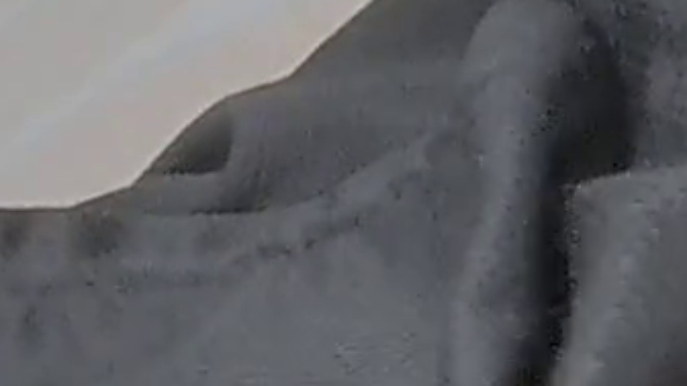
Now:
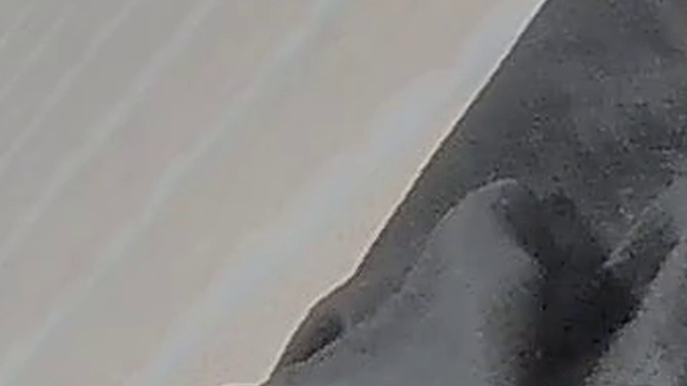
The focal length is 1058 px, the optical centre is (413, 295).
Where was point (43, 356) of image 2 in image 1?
[4, 33]
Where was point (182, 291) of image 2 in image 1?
[140, 13]
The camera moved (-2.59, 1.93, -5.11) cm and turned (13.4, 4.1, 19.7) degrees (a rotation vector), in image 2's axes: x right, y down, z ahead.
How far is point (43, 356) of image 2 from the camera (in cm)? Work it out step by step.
Match in image 1: (4, 33)
Lens distortion: too large to triangulate
Depth ≈ 34.2 cm
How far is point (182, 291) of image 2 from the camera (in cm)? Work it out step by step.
Match in image 1: (140, 13)
Lens distortion: too large to triangulate
Depth ≈ 29.3 cm
